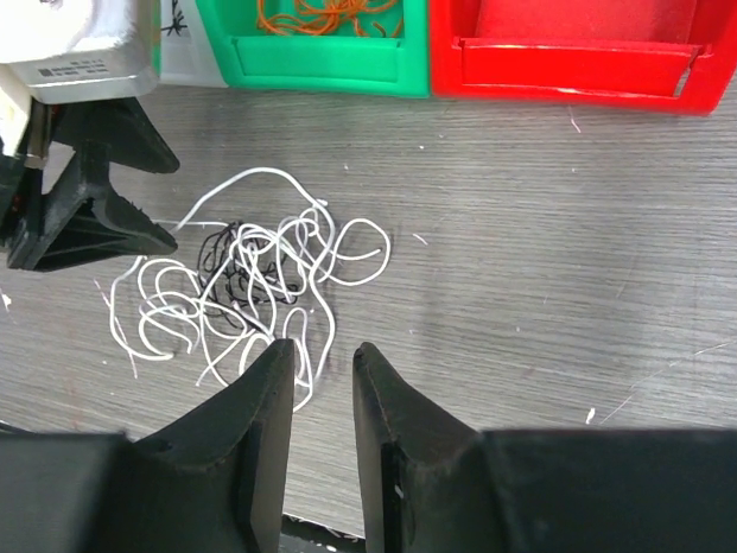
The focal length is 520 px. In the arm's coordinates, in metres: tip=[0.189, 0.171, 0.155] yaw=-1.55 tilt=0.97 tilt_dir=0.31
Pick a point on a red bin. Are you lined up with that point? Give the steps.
Red bin: pixel (646, 53)
Going straight down, the gripper lands at: (428, 332)
Error right in the image ≈ 0.100 m
Error up in the image ≈ 0.115 m
Image right, in the arm's axes = (cos(yaw), sin(yaw)) = (cos(-1.55), sin(-1.55)) = (0.021, -1.000)
Image up, in the arm's axes = (-sin(yaw), cos(yaw)) = (1.000, 0.021)
Move = error right × image right + error up × image up = 0.100 × (0.021, -1.000) + 0.115 × (1.000, 0.021) = (0.117, -0.098) m
Target = tip + move = (0.189, 0.171) + (0.117, -0.098) = (0.306, 0.073) m
Distance to move = √(0.117² + (-0.098)²) = 0.153 m
Lined up (within 0.02 m)? 0.153 ≥ 0.02, so no
